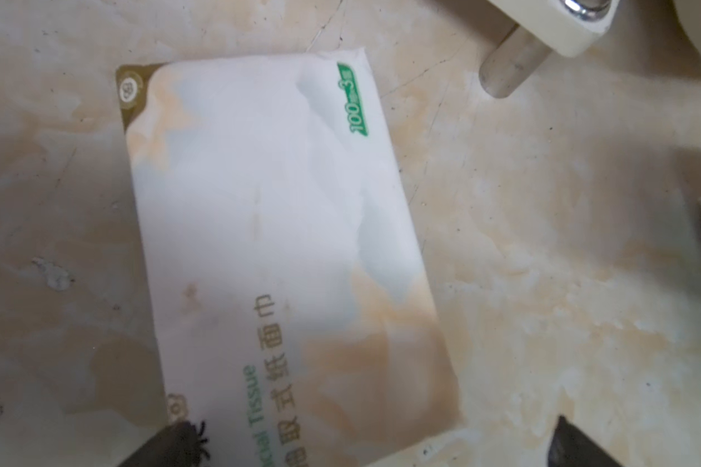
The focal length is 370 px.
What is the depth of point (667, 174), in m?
0.251
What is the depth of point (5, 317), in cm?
13.9
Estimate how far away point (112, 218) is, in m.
0.156
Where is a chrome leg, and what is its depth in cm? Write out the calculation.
Pixel: (514, 59)
Endpoints: (495, 48), (526, 77)
Apparent span = √((526 - 495)² + (77 - 48)²) = 42 px
Real span ≈ 2.3 cm
Distance from the camera = focal length · real span / apparent span = 370 · 2.3 / 42 = 20.3 cm
